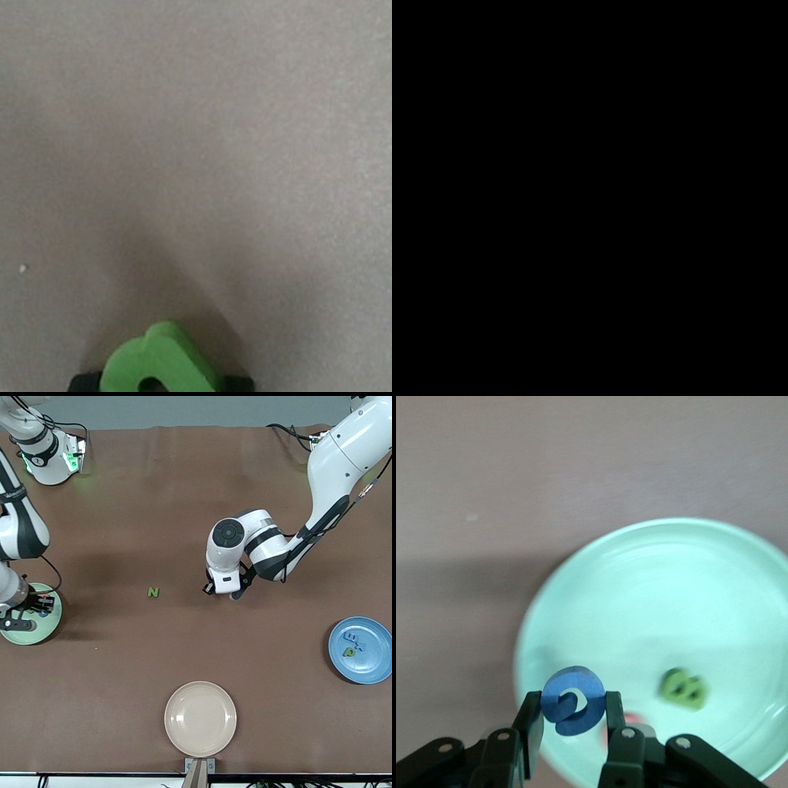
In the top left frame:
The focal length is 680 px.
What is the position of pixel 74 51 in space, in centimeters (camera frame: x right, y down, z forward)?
(-2.5, -3.0, 13.9)

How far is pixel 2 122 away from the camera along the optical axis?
0.142 m

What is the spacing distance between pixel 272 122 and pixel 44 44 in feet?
0.163

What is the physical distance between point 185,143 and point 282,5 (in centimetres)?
3.4

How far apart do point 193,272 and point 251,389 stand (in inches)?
1.20

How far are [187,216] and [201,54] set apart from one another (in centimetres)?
3.4

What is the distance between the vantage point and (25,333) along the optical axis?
0.502 ft

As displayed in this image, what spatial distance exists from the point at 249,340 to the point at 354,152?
0.048 metres

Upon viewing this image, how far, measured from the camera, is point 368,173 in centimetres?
14.2

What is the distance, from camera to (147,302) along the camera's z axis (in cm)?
15.0

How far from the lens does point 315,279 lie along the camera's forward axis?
0.484 ft

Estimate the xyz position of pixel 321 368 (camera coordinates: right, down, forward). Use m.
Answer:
(0.028, 0.039, 0.152)

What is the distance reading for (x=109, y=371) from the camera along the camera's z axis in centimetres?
14.5

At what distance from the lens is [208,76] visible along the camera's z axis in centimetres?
13.9

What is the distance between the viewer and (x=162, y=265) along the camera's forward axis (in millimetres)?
148

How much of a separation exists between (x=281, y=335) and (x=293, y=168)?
0.125ft

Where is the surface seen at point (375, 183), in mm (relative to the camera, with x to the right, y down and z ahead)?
(38, -3, 142)

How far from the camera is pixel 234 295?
14.9cm
